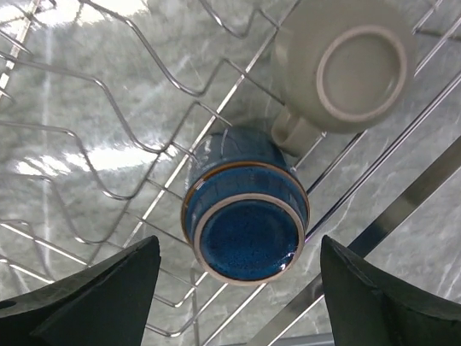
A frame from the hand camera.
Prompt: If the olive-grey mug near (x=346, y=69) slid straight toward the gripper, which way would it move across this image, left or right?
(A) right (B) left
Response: B

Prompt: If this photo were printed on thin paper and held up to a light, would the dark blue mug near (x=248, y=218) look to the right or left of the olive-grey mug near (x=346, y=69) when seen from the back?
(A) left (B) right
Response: B

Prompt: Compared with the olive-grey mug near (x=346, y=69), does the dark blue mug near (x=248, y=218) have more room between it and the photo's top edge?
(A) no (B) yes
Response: B

